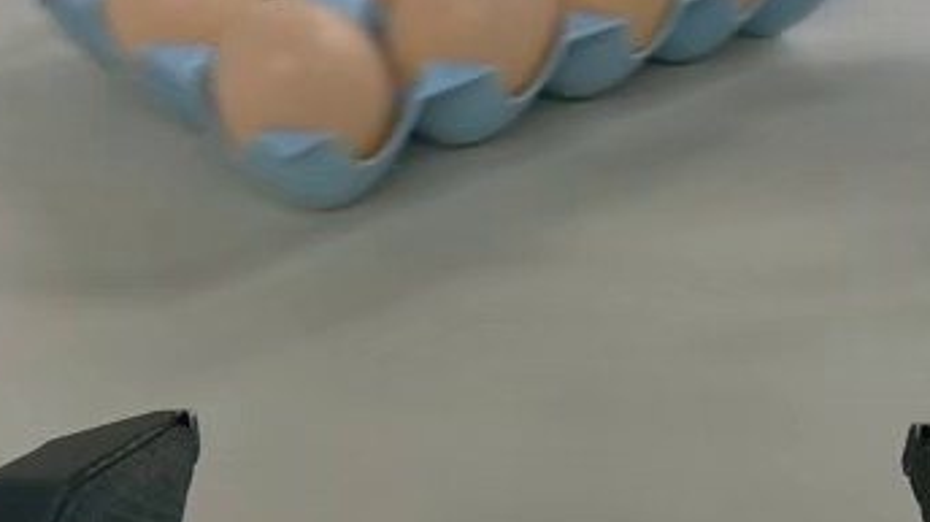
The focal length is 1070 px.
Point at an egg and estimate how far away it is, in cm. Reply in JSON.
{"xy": [296, 68], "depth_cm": 24.0}
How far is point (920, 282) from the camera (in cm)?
25.2
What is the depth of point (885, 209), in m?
0.276
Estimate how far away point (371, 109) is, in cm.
24.5
